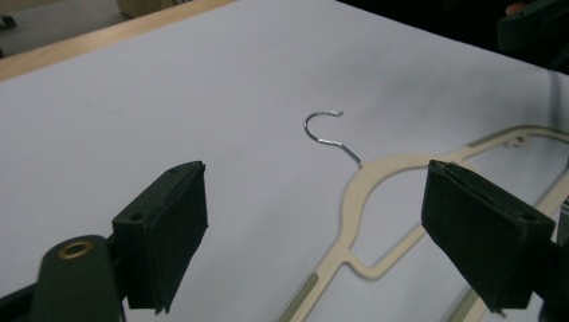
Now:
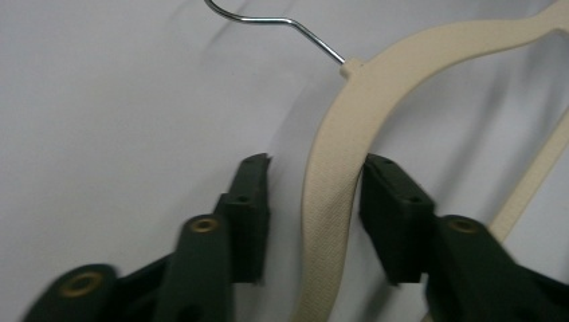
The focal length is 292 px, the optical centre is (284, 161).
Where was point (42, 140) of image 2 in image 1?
[224, 155]
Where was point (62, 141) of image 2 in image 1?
[232, 157]
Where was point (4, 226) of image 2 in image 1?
[208, 184]
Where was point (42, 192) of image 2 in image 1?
[223, 175]
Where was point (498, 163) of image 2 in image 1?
hidden
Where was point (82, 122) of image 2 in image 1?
[241, 151]
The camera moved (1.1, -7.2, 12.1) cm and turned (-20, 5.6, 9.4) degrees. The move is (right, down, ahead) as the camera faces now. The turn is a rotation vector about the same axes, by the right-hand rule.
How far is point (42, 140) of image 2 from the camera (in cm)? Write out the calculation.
Match in image 1: (224, 155)
Lens distortion: small
With the camera's turn undone = (224, 155) rotated by (20, -5.6, -9.4) degrees = (179, 60)
Parallax in x = 179 - 42 = 137 px
Pixels from centre = 179 - 284 = -105 px
Depth = (focal length · move right - pixels from centre · move ahead) / parallax = (292 · 1.1 - (-105) · 12.1) / 137 = (321.2 - (-1270.5)) / 137 = 1591.7 / 137 = 11.6 cm
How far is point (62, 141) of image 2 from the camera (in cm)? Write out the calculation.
Match in image 1: (232, 157)
Lens distortion: small
With the camera's turn undone = (232, 157) rotated by (20, -5.6, -9.4) degrees = (189, 61)
Parallax in x = 189 - 62 = 127 px
Pixels from centre = 189 - 284 = -95 px
Depth = (focal length · move right - pixels from centre · move ahead) / parallax = (292 · 1.1 - (-95) · 12.1) / 127 = (321.2 - (-1149.5)) / 127 = 1470.7 / 127 = 11.6 cm
